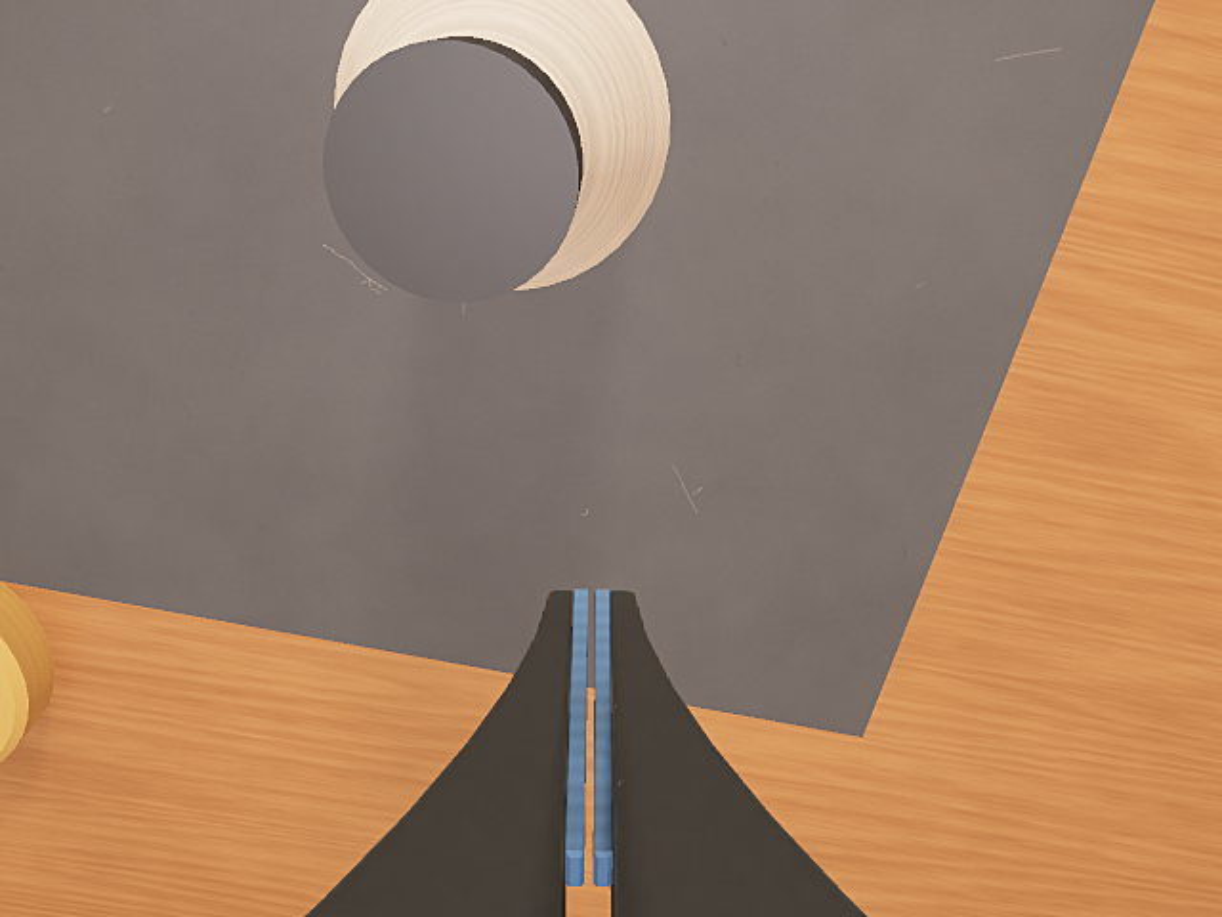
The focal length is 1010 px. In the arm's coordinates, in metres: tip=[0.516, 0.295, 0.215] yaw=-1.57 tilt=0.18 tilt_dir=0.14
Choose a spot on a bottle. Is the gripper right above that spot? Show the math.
Bottle: pixel (493, 140)
Going straight down, the gripper lands at: (615, 201)
Offset right in the picture: about -0.013 m
Offset up in the picture: about 0.038 m
Picture right, in the arm's axes = (cos(yaw), sin(yaw)) = (cos(-1.57), sin(-1.57)) = (0.001, -1.000)
Picture up, in the arm's axes = (-sin(yaw), cos(yaw)) = (1.000, 0.001)
Move = offset right * picture right + offset up * picture up = -0.013 * (0.001, -1.000) + 0.038 * (1.000, 0.001) = (0.038, 0.013) m
New position = tip + move = (0.516, 0.295) + (0.038, 0.013) = (0.554, 0.308) m
Distance to move = sqrt(0.038^2 + 0.013^2) = 0.040 m
Lined up (within 0.02 m)? 0.040 >= 0.02, so no
